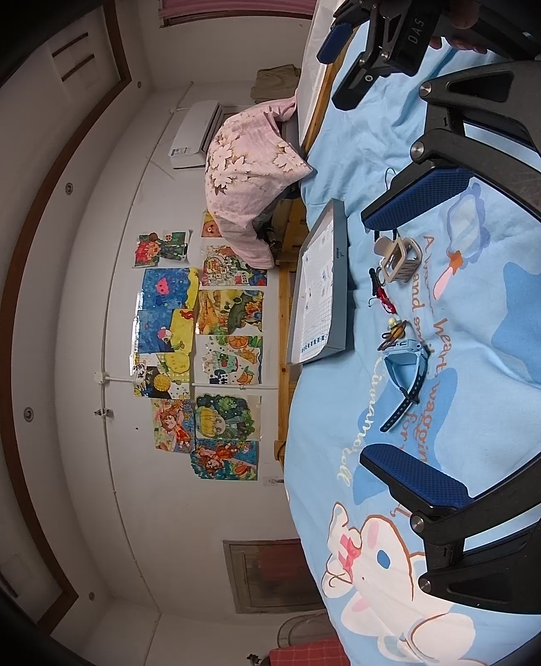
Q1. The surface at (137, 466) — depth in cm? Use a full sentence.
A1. The distance between the lens and the surface at (137, 466) is 116.8 centimeters.

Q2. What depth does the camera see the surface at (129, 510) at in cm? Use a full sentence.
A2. As far as I can tell, the surface at (129, 510) is 110.7 centimeters from the camera.

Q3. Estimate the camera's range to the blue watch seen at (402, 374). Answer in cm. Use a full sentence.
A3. The depth of the blue watch seen at (402, 374) is 29.1 centimeters.

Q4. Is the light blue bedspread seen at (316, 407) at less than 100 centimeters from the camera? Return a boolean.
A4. True

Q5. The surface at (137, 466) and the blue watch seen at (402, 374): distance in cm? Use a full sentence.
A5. Taking depth into account, the surface at (137, 466) and the blue watch seen at (402, 374) are 153.4 centimeters apart.

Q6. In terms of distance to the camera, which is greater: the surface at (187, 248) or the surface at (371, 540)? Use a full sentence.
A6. Of the two, the surface at (187, 248) and the surface at (371, 540), the farther is the surface at (187, 248).

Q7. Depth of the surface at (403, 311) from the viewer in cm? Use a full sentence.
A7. Measured from the camera, the surface at (403, 311) is 30.6 centimeters away.

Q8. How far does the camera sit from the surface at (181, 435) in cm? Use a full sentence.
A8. Along the camera's viewing axis, the surface at (181, 435) is 123.8 centimeters out.

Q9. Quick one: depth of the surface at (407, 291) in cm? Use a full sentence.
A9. In camera coordinates, the surface at (407, 291) has a depth of 29.8 centimeters.

